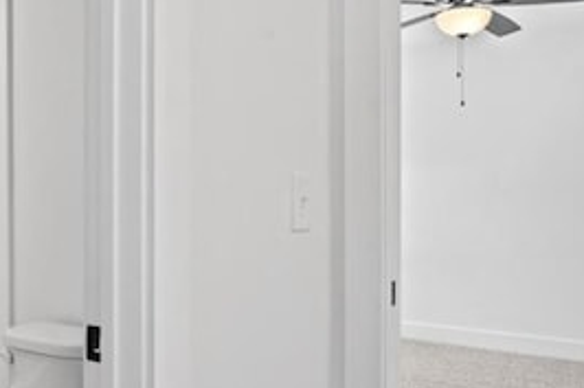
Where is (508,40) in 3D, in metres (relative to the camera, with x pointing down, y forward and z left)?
(-1.04, 4.61, -1.44)

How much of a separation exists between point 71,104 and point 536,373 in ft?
11.0

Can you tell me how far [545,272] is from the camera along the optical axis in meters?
4.56

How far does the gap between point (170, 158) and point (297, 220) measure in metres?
0.45

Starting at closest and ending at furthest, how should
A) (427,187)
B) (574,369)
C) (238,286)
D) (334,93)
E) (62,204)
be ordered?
(238,286) < (334,93) < (62,204) < (574,369) < (427,187)

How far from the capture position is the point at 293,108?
1.35m

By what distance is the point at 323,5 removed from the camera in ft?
4.88

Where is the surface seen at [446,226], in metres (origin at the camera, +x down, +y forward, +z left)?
(0.24, 4.93, -1.11)

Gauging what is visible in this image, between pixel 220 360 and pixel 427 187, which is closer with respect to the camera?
pixel 220 360

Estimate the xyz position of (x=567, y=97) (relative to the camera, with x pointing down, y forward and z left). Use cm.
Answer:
(-62, 442, -175)

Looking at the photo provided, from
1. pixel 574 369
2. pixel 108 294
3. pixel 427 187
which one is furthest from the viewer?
pixel 427 187

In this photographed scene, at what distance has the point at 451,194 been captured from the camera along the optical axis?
4.90m

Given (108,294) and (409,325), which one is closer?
(108,294)

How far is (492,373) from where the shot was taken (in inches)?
163

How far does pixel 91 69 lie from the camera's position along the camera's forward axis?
0.96 meters

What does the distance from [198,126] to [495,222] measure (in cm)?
402

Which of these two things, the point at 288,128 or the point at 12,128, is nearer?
the point at 288,128

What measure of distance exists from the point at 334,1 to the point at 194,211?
28.8 inches

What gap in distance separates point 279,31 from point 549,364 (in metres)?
3.73

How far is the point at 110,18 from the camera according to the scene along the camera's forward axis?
94cm

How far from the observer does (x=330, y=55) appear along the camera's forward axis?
1520 mm

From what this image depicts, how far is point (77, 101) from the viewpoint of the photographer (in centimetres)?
197

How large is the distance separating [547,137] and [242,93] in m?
3.78
